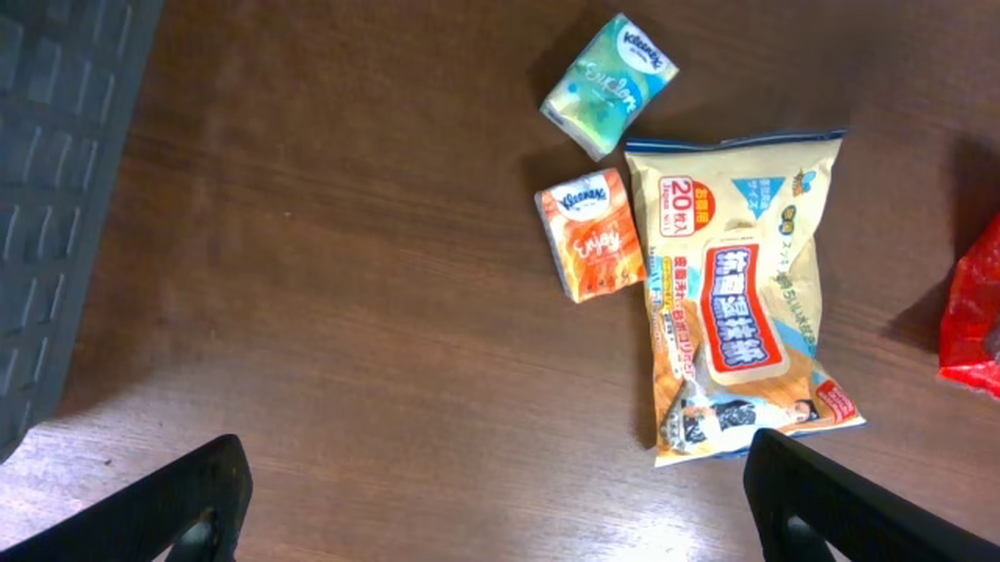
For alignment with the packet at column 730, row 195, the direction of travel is right.
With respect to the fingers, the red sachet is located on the right.
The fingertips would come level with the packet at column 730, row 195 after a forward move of 0.240 m.
